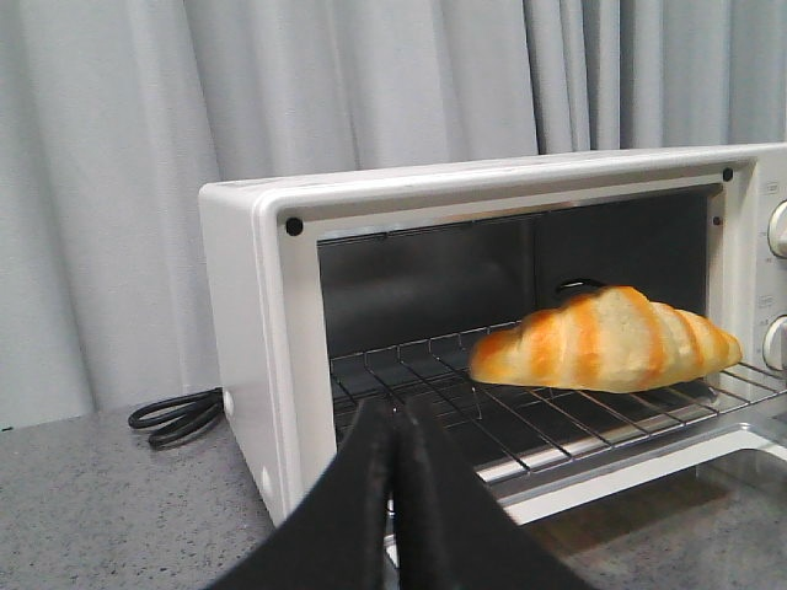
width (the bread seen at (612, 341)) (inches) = 2.3
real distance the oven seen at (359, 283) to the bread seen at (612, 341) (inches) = 10.5
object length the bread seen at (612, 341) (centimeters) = 14.4
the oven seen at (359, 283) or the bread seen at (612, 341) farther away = oven
